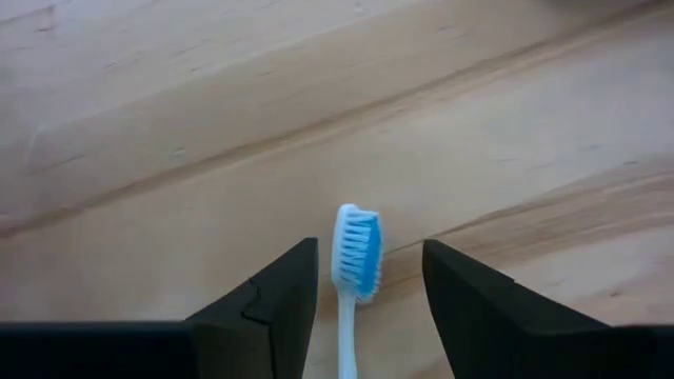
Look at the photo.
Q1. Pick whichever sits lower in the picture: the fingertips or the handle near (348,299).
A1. In the picture, the handle near (348,299) appears lower than the fingertips.

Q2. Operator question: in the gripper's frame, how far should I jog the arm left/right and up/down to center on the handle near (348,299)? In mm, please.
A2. Go 7 millimetres to the left and 24 millimetres down.

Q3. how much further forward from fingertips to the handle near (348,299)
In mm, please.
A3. Estimated 7 millimetres.

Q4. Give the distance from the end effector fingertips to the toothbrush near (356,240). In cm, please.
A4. It measures 0.6 centimetres.

